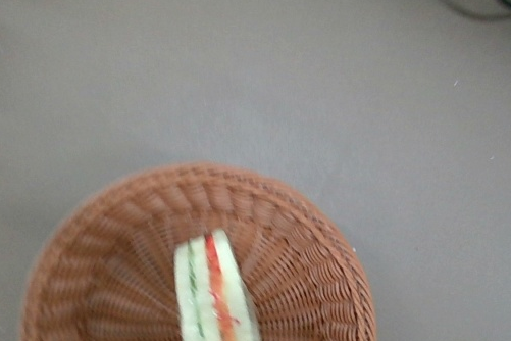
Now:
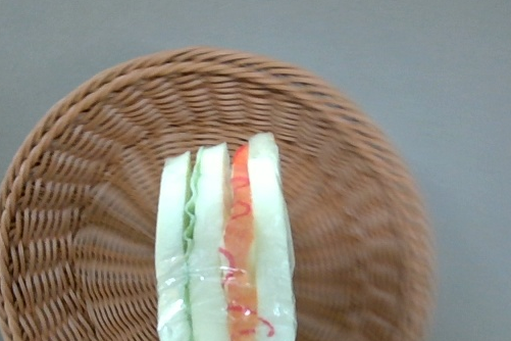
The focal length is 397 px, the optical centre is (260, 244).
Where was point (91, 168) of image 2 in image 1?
[107, 246]
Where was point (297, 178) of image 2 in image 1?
[274, 254]
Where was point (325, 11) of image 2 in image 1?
[294, 129]
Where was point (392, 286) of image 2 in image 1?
[344, 339]
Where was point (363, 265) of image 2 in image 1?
[322, 322]
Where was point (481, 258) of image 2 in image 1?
[410, 314]
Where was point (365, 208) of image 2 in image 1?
[324, 280]
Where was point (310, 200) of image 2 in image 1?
[282, 271]
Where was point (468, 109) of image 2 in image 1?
[398, 204]
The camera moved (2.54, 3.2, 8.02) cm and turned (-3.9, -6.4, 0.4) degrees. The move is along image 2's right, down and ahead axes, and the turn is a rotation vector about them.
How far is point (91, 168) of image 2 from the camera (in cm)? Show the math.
Match in image 1: (107, 246)
Lens distortion: small
Without the rotation = (107, 246) rotated by (3.9, 6.4, -0.4) degrees = (156, 220)
Parallax in x = 156 - 91 = 65 px
Pixels from centre = 156 - 260 = -104 px
Depth = (focal length * move right - pixels from centre * move ahead) / parallax = (397 * 2.54 - (-104) * 8.02) / 65 = (1008.38 - (-834.08)) / 65 = 1842.46 / 65 = 28.3 cm
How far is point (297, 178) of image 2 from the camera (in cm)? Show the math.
Match in image 1: (274, 254)
Lens distortion: small
Without the rotation = (274, 254) rotated by (3.9, 6.4, -0.4) degrees = (319, 227)
Parallax in y = 227 - 178 = 49 px
Pixels from centre = 227 - 244 = -17 px
Depth = (focal length * move down - pixels from centre * move ahead) / parallax = (397 * 3.2 - (-17) * 8.02) / 49 = (1270.4 - (-136.34)) / 49 = 1406.74 / 49 = 28.7 cm
